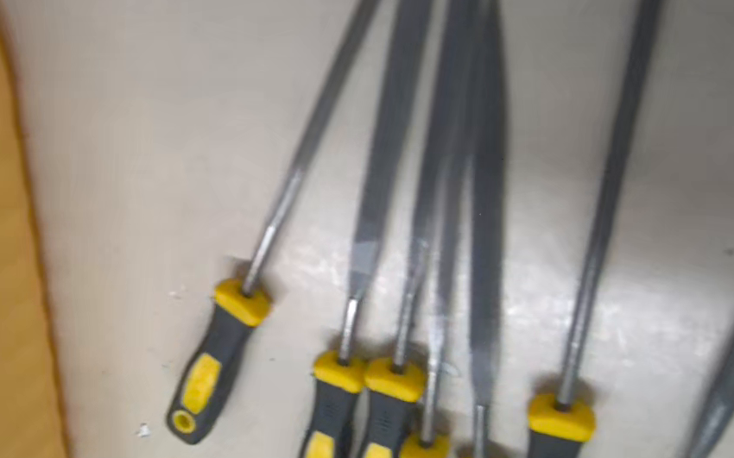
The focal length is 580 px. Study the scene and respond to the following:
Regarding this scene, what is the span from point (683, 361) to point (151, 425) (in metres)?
0.183

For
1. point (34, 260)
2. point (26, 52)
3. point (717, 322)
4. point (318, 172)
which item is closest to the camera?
point (717, 322)

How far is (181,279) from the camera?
188mm

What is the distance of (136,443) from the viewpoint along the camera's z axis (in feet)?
0.734

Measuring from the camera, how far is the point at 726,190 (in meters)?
0.130

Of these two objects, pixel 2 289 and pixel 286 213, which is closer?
pixel 286 213

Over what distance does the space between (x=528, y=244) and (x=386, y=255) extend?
3.7 centimetres

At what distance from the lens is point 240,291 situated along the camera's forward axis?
0.564 feet

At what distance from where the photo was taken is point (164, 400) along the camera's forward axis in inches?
8.24

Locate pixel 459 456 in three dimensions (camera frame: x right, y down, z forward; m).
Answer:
(0.028, 0.066, 0.172)

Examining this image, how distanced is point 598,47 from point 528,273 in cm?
4.9

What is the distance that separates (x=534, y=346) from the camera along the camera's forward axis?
0.154 meters

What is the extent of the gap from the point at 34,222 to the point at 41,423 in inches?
2.96

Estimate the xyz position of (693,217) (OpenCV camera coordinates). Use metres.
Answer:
(0.071, -0.001, 0.133)

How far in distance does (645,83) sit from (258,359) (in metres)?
0.128

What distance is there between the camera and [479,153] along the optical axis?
144mm

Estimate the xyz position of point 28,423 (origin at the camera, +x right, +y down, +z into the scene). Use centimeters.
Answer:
(-12.9, 7.0, 20.7)

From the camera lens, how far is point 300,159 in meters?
0.160

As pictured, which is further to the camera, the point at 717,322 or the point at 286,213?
the point at 286,213

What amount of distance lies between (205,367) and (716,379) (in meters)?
0.140

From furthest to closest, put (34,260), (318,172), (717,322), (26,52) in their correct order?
1. (34,260)
2. (26,52)
3. (318,172)
4. (717,322)

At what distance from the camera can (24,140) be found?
19.3 cm

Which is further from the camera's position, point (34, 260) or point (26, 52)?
point (34, 260)
